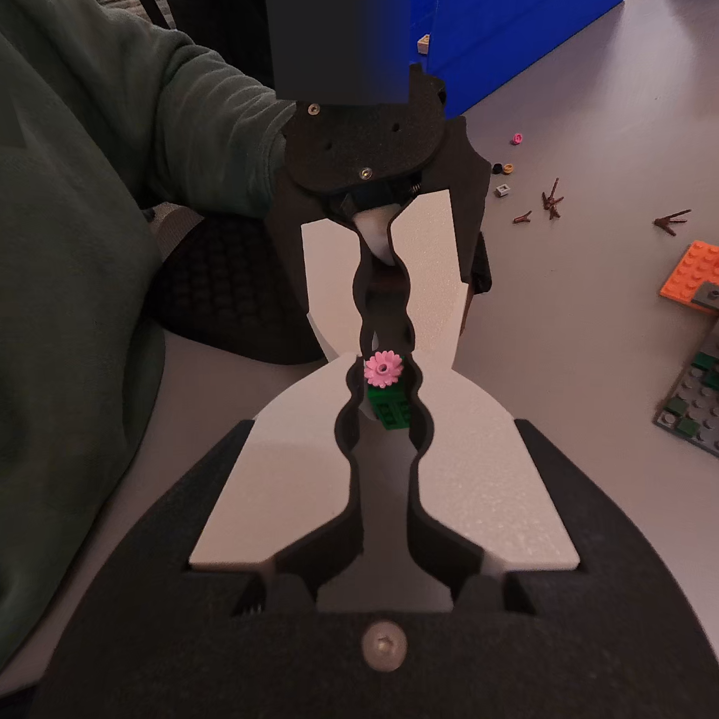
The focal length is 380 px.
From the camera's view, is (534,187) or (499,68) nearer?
(534,187)

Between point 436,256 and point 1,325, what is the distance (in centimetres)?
21.8

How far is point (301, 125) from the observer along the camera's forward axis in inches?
7.04

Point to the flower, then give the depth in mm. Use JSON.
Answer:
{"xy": [382, 368], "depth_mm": 142}

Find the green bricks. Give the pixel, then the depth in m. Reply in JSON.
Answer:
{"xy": [389, 410], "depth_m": 0.152}

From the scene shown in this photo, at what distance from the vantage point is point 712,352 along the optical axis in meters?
0.189

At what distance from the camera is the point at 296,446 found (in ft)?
0.285

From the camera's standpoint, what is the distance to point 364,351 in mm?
161

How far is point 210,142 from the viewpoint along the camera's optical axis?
1.027 ft

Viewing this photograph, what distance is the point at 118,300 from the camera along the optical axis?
0.831 feet

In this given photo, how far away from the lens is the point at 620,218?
25.8cm

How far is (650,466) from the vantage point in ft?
0.575

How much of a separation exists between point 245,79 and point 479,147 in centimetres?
19.9

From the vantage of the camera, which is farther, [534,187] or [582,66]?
[582,66]

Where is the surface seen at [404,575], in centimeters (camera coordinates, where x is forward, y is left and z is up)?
(17.9, -2.3, -10.8)

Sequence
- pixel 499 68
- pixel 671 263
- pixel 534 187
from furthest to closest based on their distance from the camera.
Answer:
pixel 499 68 → pixel 534 187 → pixel 671 263

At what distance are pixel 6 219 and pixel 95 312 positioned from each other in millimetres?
57

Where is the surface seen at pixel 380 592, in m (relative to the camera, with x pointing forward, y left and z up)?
(0.178, -0.011, -0.116)

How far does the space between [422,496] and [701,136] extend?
37.6 centimetres
